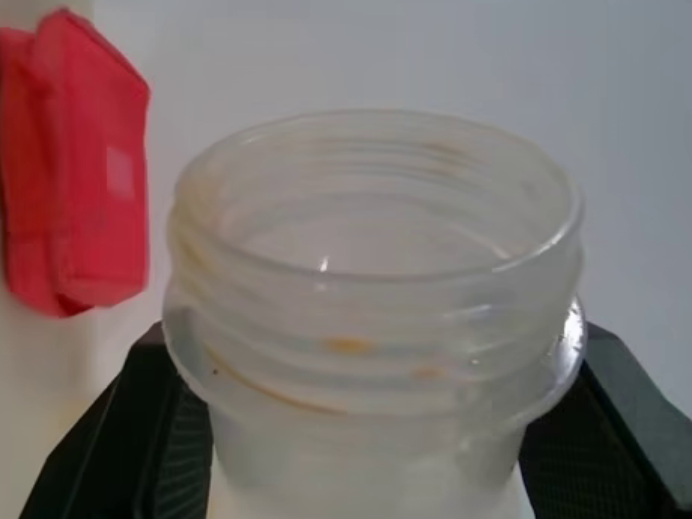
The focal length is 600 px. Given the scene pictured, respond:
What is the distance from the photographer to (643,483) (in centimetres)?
6.4

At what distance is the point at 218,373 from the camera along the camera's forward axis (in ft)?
0.227

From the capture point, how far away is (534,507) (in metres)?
0.079

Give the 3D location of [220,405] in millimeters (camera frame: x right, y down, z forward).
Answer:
(-15, 17, 69)

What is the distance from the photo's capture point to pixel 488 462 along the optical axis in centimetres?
7.7

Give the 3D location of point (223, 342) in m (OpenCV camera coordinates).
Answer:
(-0.015, 0.010, 0.070)

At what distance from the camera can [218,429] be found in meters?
0.072

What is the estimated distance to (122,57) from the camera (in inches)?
16.61

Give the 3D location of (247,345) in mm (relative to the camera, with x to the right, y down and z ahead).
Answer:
(-12, 10, 69)

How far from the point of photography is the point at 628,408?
69 millimetres

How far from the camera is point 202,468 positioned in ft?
0.231

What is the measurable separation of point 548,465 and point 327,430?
0.030 m

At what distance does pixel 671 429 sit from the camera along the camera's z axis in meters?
0.066
